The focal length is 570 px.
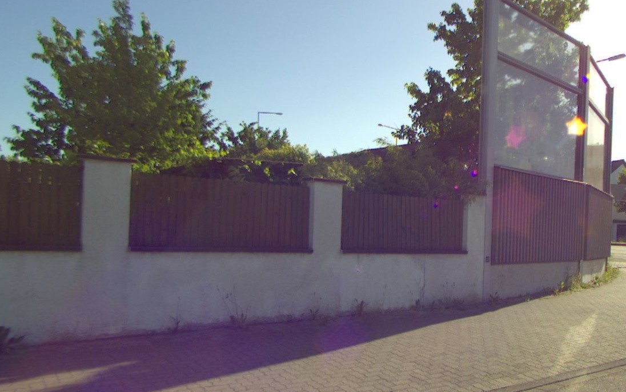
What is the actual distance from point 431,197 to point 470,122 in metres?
2.61

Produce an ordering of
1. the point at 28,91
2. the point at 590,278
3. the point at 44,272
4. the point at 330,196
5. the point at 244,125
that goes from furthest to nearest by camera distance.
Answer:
the point at 244,125 > the point at 28,91 > the point at 590,278 > the point at 330,196 > the point at 44,272

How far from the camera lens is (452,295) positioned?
9.49 m

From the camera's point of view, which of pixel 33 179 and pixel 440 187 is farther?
pixel 440 187

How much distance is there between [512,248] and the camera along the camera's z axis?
1035 cm

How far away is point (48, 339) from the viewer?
21.5ft

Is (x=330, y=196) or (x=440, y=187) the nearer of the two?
(x=330, y=196)

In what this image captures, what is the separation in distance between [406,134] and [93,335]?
900 cm

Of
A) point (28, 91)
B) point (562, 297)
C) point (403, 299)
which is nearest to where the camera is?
point (403, 299)

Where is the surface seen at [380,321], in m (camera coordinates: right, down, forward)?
(0.97, 1.72, 7.97)

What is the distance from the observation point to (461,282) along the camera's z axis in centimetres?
962

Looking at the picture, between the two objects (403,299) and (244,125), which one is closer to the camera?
(403,299)

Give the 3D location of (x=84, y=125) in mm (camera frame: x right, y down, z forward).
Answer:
(-3137, -920, 8486)

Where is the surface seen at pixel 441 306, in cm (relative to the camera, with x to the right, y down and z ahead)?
(212, 175, 908)

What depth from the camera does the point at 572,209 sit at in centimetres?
1187

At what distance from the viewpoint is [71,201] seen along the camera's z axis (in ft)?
22.4

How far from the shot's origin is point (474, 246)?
976 cm

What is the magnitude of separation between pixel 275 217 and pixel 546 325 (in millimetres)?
4210

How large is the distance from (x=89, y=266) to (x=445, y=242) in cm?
557

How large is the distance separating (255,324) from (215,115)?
3912cm

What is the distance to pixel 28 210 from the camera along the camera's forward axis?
21.7ft

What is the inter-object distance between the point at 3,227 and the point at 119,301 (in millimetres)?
1384

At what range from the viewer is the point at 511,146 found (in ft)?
35.0
